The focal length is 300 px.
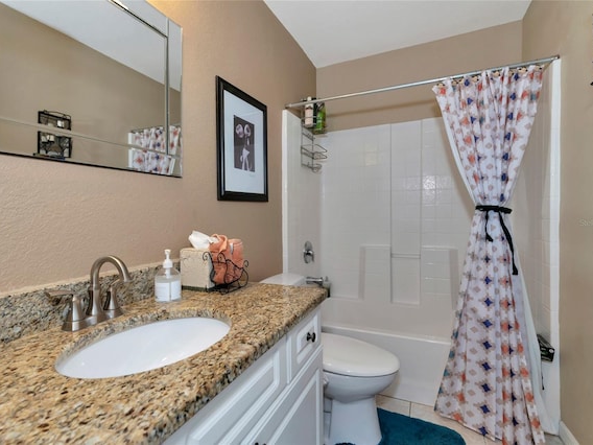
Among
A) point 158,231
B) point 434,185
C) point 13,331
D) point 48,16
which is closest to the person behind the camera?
point 13,331

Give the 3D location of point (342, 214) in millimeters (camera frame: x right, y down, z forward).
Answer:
(391, -66, 2589)

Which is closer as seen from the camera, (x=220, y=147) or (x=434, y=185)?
(x=220, y=147)

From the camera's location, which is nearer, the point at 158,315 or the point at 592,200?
the point at 158,315

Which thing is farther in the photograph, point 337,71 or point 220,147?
point 337,71

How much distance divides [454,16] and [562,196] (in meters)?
1.32

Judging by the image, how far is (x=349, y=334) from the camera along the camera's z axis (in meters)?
1.97

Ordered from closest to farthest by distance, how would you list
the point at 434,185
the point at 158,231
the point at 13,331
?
the point at 13,331
the point at 158,231
the point at 434,185

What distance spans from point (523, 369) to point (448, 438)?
0.50m

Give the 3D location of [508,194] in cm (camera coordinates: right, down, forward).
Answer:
(108, -14, 159)

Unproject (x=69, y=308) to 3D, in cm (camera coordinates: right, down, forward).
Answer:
(-56, 21, 71)

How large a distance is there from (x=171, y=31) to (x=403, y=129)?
1825 mm

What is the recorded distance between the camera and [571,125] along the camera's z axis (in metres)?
1.42

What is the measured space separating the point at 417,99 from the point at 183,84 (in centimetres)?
185

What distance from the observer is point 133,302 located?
896 mm

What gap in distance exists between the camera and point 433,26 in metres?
2.08

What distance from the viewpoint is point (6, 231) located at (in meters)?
0.66

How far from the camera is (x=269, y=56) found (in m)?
1.81

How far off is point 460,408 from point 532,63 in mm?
1789

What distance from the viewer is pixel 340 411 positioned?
4.94 ft

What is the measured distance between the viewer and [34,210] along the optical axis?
2.32 ft

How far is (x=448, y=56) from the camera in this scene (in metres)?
2.25

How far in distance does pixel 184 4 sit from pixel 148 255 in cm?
97
